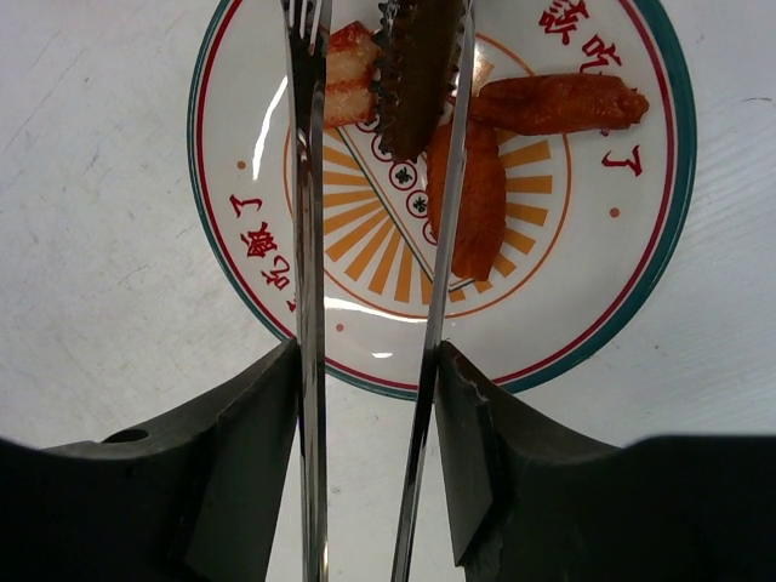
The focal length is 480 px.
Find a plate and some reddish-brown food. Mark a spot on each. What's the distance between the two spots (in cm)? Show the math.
Plate: at (599, 199), depth ≈ 18.2 cm
Reddish-brown food: at (551, 103), depth ≈ 16.1 cm
Offset in the image plane ≈ 3.8 cm
Depth offset = 18.2 - 16.1 = 2.1 cm
Straight-line distance = √(offset in the image plane² + depth offset²) = √(3.8² + 2.1²) = 4.3 cm
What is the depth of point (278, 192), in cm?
22.1
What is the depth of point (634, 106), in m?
0.156
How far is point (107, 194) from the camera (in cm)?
26.0
